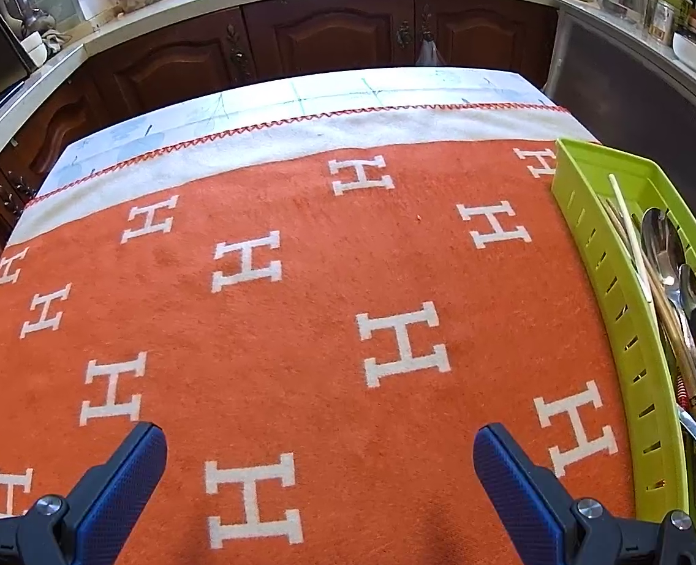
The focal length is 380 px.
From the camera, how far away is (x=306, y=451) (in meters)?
0.166

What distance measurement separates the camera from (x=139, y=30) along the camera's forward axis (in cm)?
56.2

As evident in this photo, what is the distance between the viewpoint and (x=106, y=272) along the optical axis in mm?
243

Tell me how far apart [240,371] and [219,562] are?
0.334 feet

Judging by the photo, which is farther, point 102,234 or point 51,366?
point 102,234

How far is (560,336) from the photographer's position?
0.199 metres

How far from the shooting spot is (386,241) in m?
0.245

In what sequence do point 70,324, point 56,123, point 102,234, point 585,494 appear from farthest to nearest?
1. point 56,123
2. point 102,234
3. point 70,324
4. point 585,494

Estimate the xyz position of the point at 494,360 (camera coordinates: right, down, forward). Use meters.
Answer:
(0.081, 0.041, 0.192)

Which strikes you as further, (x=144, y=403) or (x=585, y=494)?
(x=144, y=403)

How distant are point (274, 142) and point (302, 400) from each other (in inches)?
9.46

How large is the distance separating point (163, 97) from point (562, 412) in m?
0.893

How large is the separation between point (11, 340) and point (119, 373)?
131 mm

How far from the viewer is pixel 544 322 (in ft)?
0.672

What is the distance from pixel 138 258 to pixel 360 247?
163 mm

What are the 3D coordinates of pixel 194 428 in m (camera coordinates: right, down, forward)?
(-0.079, 0.075, 0.173)

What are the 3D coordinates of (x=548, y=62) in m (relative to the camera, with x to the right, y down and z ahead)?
(0.544, -0.601, 0.783)

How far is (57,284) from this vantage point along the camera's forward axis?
24.0 cm

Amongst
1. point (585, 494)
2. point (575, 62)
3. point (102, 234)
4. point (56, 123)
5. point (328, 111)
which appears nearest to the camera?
point (585, 494)

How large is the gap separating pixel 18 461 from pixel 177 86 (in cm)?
79.0

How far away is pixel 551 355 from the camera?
0.629 feet

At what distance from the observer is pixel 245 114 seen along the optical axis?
37.7 cm

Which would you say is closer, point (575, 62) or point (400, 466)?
point (400, 466)
